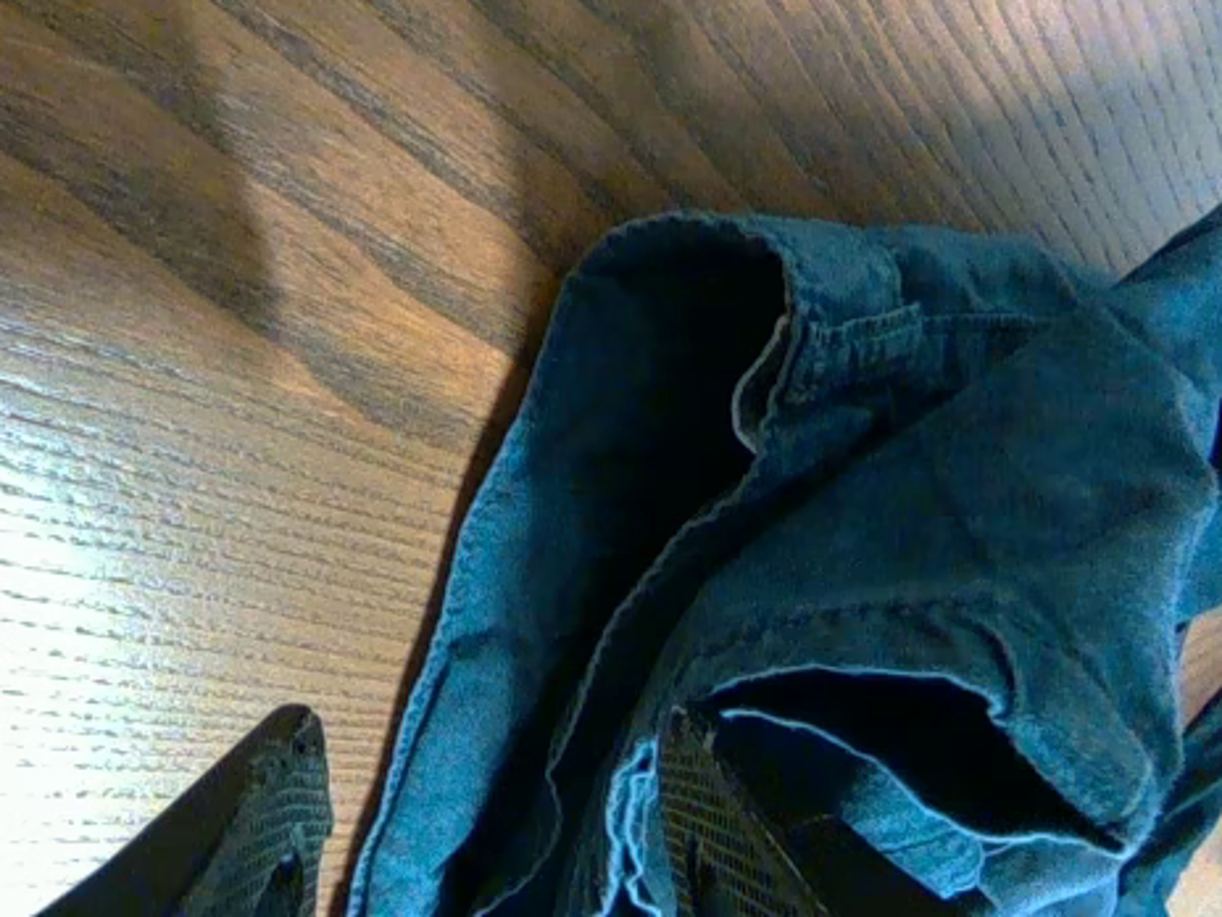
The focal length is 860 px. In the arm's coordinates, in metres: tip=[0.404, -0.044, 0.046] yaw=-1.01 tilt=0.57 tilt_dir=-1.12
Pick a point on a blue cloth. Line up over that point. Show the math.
Blue cloth: at (899, 465)
Spot straight below the gripper: (300, 507)
Gap right in the image ~ 0.080 m
Gap up in the image ~ 0.007 m
Image right, in the arm's axes = (cos(yaw), sin(yaw)) = (cos(-1.01), sin(-1.01)) = (0.532, -0.847)
Image up, in the arm's axes = (-sin(yaw), cos(yaw)) = (0.847, 0.532)
Move = gap right * image right + gap up * image up = 0.080 * (0.532, -0.847) + 0.007 * (0.847, 0.532) = (0.048, -0.064) m
New position = tip + move = (0.404, -0.044) + (0.048, -0.064) = (0.452, -0.108) m
Length of the move = sqrt(0.048**2 + (-0.064)**2) = 0.080 m
Lined up already (within 0.02 m)? 0.080 >= 0.02, so no
